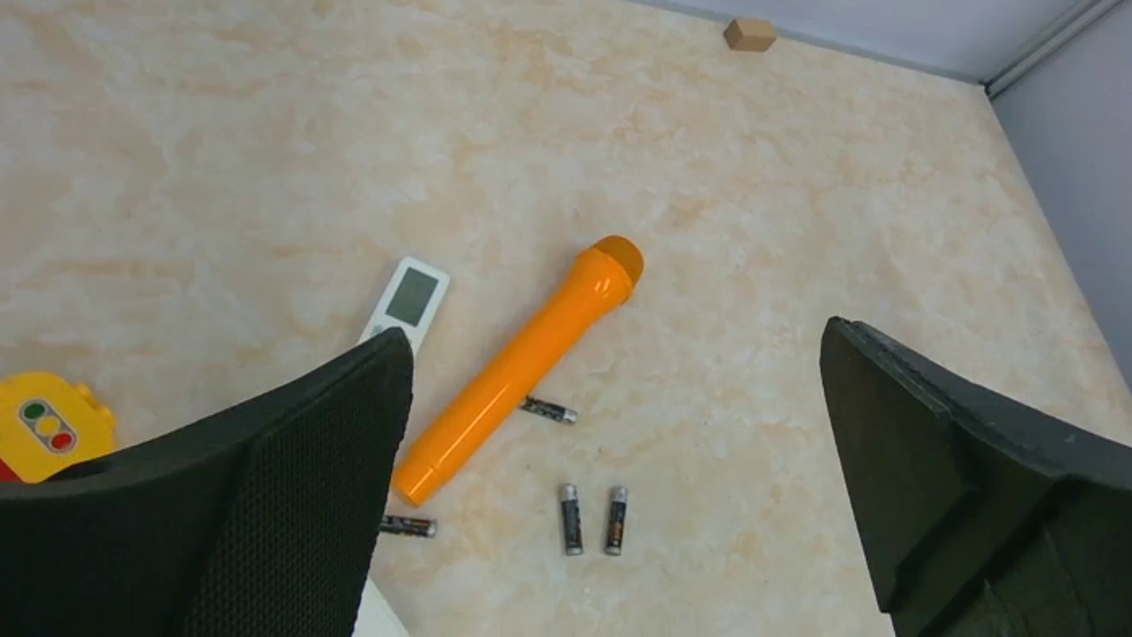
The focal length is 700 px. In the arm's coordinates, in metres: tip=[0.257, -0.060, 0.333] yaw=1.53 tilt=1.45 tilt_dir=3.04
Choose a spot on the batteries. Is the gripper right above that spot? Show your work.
Batteries: pixel (571, 519)
Spot straight below the gripper: (395, 560)
Offset right in the picture: about 0.104 m
Offset up in the picture: about 0.030 m
Picture right, in the arm's axes = (cos(yaw), sin(yaw)) = (cos(1.53), sin(1.53)) = (0.041, 0.999)
Picture up, in the arm's axes = (-sin(yaw), cos(yaw)) = (-0.999, 0.041)
Move = offset right * picture right + offset up * picture up = 0.104 * (0.041, 0.999) + 0.030 * (-0.999, 0.041) = (-0.026, 0.105) m
Target = tip + move = (0.257, -0.060) + (-0.026, 0.105) = (0.231, 0.045) m
Distance to move = sqrt((-0.026)^2 + 0.105^2) = 0.108 m
Lined up (within 0.02 m)? 0.108 >= 0.02, so no
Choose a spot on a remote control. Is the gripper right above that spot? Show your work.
Remote control: pixel (409, 300)
Spot straight below the gripper: (395, 560)
Offset right in the picture: about -0.020 m
Offset up in the picture: about 0.152 m
Picture right, in the arm's axes = (cos(yaw), sin(yaw)) = (cos(1.53), sin(1.53)) = (0.041, 0.999)
Picture up, in the arm's axes = (-sin(yaw), cos(yaw)) = (-0.999, 0.041)
Move = offset right * picture right + offset up * picture up = -0.020 * (0.041, 0.999) + 0.152 * (-0.999, 0.041) = (-0.153, -0.014) m
Target = tip + move = (0.257, -0.060) + (-0.153, -0.014) = (0.104, -0.074) m
Distance to move = sqrt((-0.153)^2 + (-0.014)^2) = 0.154 m
Lined up (within 0.02 m)? 0.154 >= 0.02, so no
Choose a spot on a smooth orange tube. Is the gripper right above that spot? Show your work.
Smooth orange tube: pixel (514, 368)
Spot straight below the gripper: (395, 560)
Offset right in the picture: about 0.051 m
Offset up in the picture: about 0.113 m
Picture right, in the arm's axes = (cos(yaw), sin(yaw)) = (cos(1.53), sin(1.53)) = (0.041, 0.999)
Picture up, in the arm's axes = (-sin(yaw), cos(yaw)) = (-0.999, 0.041)
Move = offset right * picture right + offset up * picture up = 0.051 * (0.041, 0.999) + 0.113 * (-0.999, 0.041) = (-0.111, 0.056) m
Target = tip + move = (0.257, -0.060) + (-0.111, 0.056) = (0.146, -0.004) m
Distance to move = sqrt((-0.111)^2 + 0.056^2) = 0.124 m
Lined up (within 0.02 m)? 0.124 >= 0.02, so no
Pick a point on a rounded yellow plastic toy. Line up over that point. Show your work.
Rounded yellow plastic toy: pixel (41, 422)
Spot straight below the gripper: (395, 560)
Offset right in the picture: about -0.179 m
Offset up in the picture: about 0.045 m
Picture right, in the arm's axes = (cos(yaw), sin(yaw)) = (cos(1.53), sin(1.53)) = (0.041, 0.999)
Picture up, in the arm's axes = (-sin(yaw), cos(yaw)) = (-0.999, 0.041)
Move = offset right * picture right + offset up * picture up = -0.179 * (0.041, 0.999) + 0.045 * (-0.999, 0.041) = (-0.052, -0.177) m
Target = tip + move = (0.257, -0.060) + (-0.052, -0.177) = (0.205, -0.237) m
Distance to move = sqrt((-0.052)^2 + (-0.177)^2) = 0.184 m
Lined up to begin with (within 0.02 m)? 0.184 >= 0.02, so no
